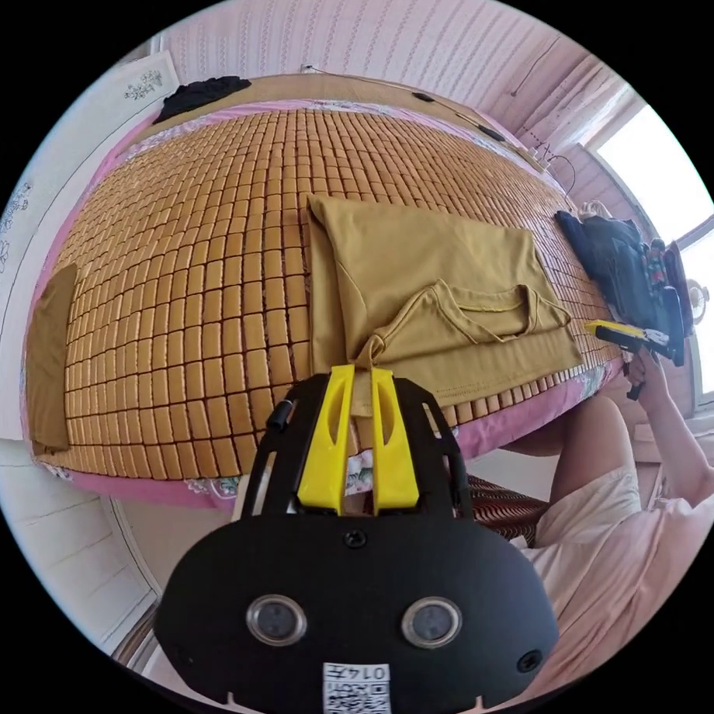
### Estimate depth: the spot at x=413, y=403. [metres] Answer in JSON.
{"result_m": 0.093}

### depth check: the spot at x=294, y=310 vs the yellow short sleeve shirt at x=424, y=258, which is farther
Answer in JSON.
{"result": "yellow short sleeve shirt at x=424, y=258"}

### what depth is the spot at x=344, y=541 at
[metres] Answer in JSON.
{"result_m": 0.043}

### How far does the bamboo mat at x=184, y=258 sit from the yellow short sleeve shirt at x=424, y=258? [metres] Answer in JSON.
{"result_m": 0.306}

